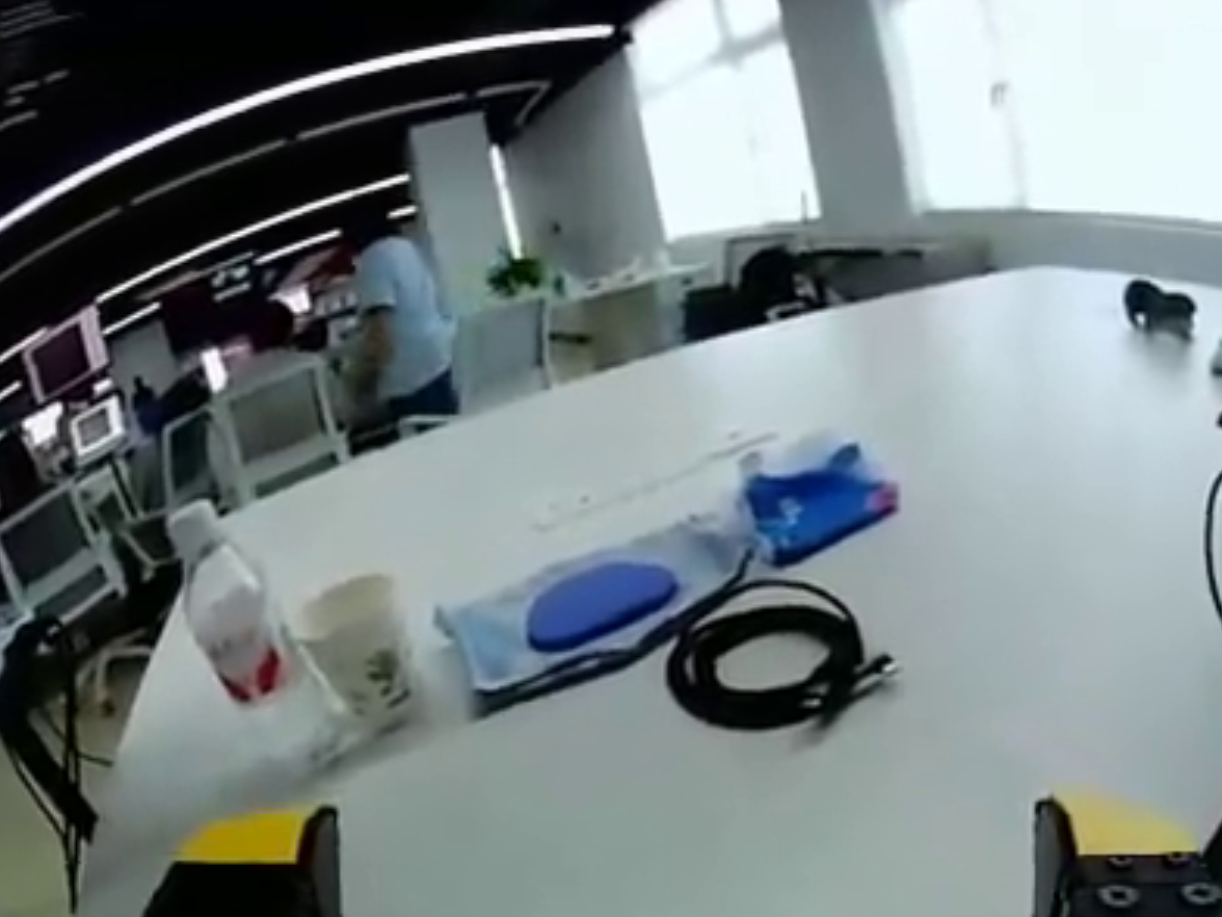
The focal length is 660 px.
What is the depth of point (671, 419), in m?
0.857
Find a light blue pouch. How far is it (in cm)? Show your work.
Location: (709, 547)
Edge pixels: (463, 660), (748, 560)
Apparent span = √((748 - 463)² + (660 - 560)²) = 302 px
Real span ≈ 20.4 cm
Distance = focal length · real span / apparent span = 660 · 20.4 / 302 = 44.6 cm
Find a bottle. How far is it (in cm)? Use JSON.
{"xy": [238, 625], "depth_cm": 31.3}
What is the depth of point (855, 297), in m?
2.784
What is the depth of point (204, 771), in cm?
36.6
